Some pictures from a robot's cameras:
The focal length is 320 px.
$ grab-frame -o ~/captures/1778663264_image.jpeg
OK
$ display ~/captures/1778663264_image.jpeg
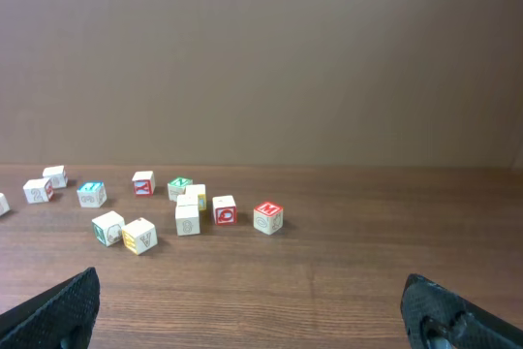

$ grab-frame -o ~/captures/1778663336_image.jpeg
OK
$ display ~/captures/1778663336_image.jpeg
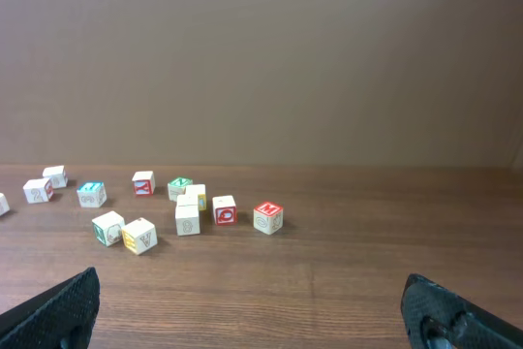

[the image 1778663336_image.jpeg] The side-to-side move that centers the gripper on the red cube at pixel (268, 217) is twenty-two millimetres right.
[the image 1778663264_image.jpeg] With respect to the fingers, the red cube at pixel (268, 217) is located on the right.
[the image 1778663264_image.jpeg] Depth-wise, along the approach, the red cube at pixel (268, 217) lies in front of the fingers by two hundred eighty-two millimetres.
